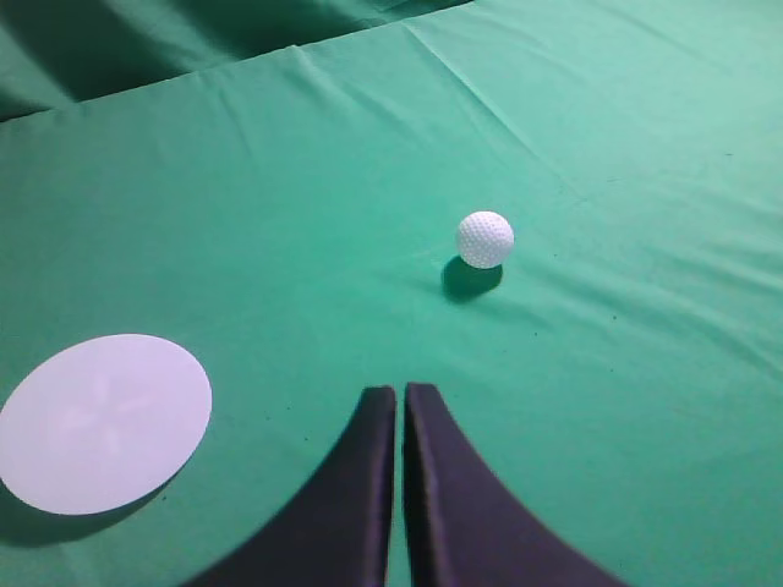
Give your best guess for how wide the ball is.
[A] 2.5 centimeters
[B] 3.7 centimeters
B
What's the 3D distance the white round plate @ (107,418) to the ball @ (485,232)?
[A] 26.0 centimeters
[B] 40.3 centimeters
A
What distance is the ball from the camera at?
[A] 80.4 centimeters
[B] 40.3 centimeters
B
